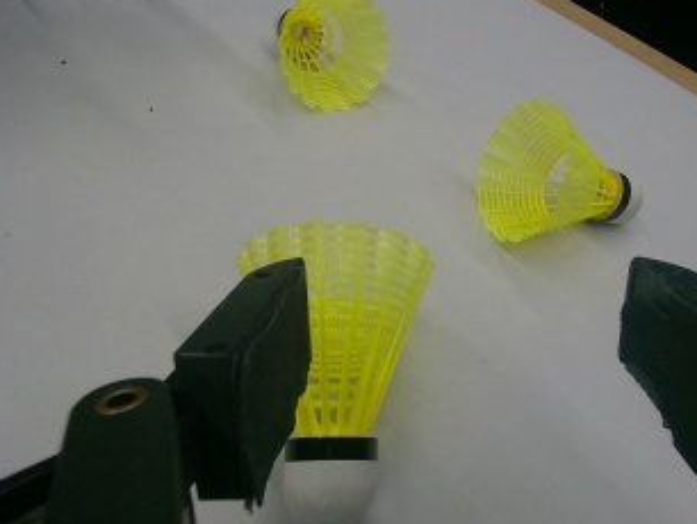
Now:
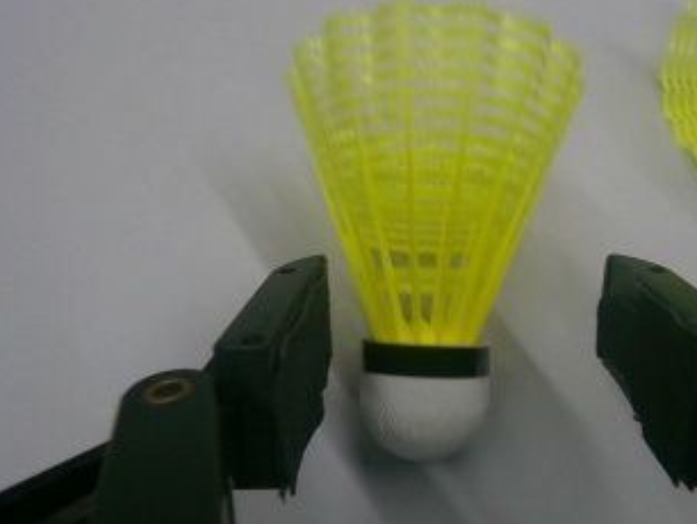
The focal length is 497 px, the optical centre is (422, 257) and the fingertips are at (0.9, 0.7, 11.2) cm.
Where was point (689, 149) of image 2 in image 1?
[493, 232]
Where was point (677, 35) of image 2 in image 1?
[483, 166]
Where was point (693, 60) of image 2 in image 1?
[495, 180]
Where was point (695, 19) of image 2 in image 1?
[492, 156]
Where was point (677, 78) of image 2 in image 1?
[487, 191]
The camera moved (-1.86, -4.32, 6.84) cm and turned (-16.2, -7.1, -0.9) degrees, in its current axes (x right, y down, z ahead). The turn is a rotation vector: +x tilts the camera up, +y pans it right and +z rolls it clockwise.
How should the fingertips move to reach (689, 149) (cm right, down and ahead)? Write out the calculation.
Same point in image 1: (493, 232)
Lens distortion: small
Corrected for the turn = (493, 232) rotated by (16.2, 7.1, 0.9) degrees = (565, 84)
Parallax in x = 565 − 689 = -124 px
Pixels from centre = 565 − 422 = 143 px
Depth = (focal length × move right − pixels from centre × move ahead) ÷ parallax = (497 × (-1.86) − 143 × 6.84) ÷ (-124) = (-924.42 − 978.12) ÷ (-124) = -1902.54 ÷ (-124) = 15.3 cm
Right of the camera = (x − centre x) × depth ÷ focal length = (689 − 422) × 15.3 ÷ 497 = 8.2 cm
Down from the camera = (y − centre y) × depth ÷ focal length = (149 − 257) × 15.3 ÷ 497 = -3.3 cm
Offset = (right, down, depth) − fingertips = (8.2, -3.3, 15.3) − (0.9, 0.7, 11.2) = (7.3, -4.0, 4.1) cm
Between the fingers? no
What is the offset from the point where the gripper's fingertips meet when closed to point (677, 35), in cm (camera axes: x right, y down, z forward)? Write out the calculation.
Same point in image 1: (483, 166)
Lens distortion: small
Corrected for the turn = (483, 166) rotated by (16.2, 7.1, 0.9) degrees = (560, 5)
Parallax in x = 560 − 677 = -117 px
Pixels from centre = 560 − 422 = 138 px
Depth = (focal length × move right − pixels from centre × move ahead) ÷ parallax = (497 × (-1.86) − 138 × 6.84) ÷ (-117) = (-924.42 − 943.92) ÷ (-117) = -1868.34 ÷ (-117) = 16.0 cm
Right of the camera = (x − centre x) × depth ÷ focal length = (677 − 422) × 16.0 ÷ 497 = 8.2 cm
Down from the camera = (y − centre y) × depth ÷ focal length = (35 − 257) × 16.0 ÷ 497 = -7.1 cm
Offset = (right, down, depth) − fingertips = (8.2, -7.1, 16.0) − (0.9, 0.7, 11.2) = (7.3, -7.8, 4.8) cm
Between the fingers? no
